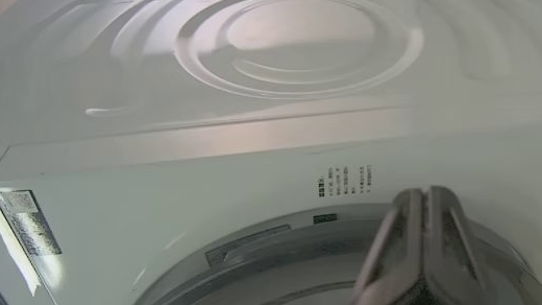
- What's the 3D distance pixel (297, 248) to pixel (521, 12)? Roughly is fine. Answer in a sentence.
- Taking depth into account, pixel (297, 248) and pixel (521, 12) are 39 cm apart.
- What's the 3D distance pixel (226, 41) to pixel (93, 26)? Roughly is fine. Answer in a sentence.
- Taking depth into account, pixel (226, 41) and pixel (93, 26) are 16 cm apart.
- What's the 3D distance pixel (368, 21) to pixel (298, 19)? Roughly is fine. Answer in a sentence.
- Taking depth into account, pixel (368, 21) and pixel (298, 19) are 8 cm apart.
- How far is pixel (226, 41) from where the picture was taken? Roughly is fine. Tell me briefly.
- In camera coordinates, pixel (226, 41) has a depth of 58 cm.
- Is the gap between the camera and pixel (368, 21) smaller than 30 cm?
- No
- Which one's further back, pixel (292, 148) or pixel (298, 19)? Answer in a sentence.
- Measured from the camera, the farther of pixel (292, 148) and pixel (298, 19) is pixel (298, 19).
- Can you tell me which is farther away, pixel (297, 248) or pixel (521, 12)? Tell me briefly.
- For pixel (297, 248) versus pixel (521, 12), the deeper object is pixel (521, 12).
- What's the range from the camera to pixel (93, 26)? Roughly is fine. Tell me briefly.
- The image puts pixel (93, 26) at a depth of 64 cm.
